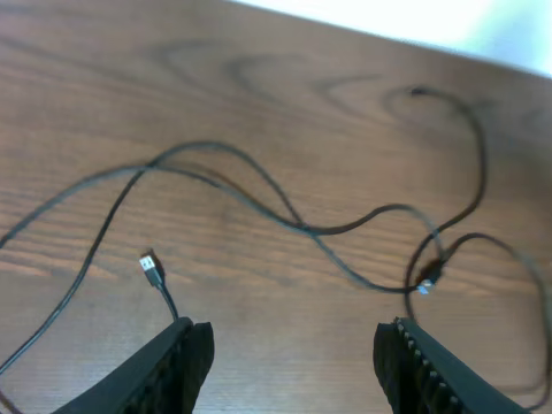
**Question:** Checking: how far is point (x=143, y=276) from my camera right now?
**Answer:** roughly 37.6 centimeters

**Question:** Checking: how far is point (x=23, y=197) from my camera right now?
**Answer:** roughly 36.7 centimeters

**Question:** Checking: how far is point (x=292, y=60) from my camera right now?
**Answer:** roughly 47.1 centimeters

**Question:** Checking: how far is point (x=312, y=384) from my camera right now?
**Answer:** roughly 39.1 centimeters

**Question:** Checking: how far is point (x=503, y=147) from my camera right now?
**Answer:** roughly 52.4 centimeters

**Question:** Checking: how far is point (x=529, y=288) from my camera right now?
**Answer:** roughly 48.3 centimeters

